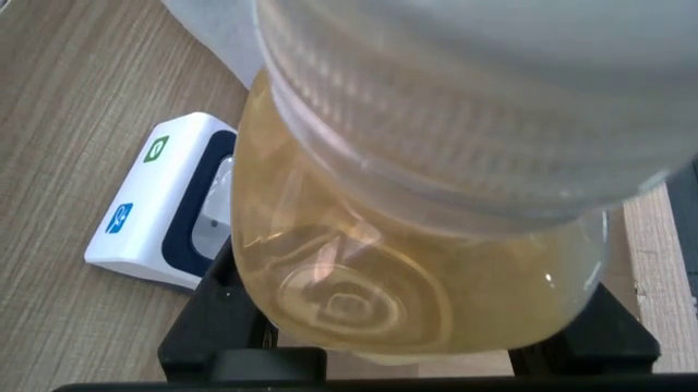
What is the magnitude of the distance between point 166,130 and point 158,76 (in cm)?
4.9

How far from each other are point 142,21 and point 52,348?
0.206 metres

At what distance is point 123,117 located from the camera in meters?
0.222

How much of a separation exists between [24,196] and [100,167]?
3.8 centimetres

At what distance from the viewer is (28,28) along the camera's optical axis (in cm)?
19.2

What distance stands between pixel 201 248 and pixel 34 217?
86 mm

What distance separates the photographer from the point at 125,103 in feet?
0.736

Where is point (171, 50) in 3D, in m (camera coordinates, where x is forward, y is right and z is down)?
(0.252, -0.126, -0.102)

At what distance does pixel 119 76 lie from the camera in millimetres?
223

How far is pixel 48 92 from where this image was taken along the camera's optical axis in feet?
0.639

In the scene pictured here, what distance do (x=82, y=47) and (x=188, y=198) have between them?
0.380 ft

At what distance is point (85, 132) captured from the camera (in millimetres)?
206

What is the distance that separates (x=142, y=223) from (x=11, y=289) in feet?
0.233

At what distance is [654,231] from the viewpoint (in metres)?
0.265

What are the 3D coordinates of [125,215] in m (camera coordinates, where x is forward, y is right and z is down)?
(0.190, -0.120, 0.012)

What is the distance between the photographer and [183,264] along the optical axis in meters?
0.185

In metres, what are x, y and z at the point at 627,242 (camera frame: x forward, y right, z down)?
(0.260, 0.207, 0.036)

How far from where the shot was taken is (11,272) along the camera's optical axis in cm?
17.5

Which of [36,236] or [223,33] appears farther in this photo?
[223,33]
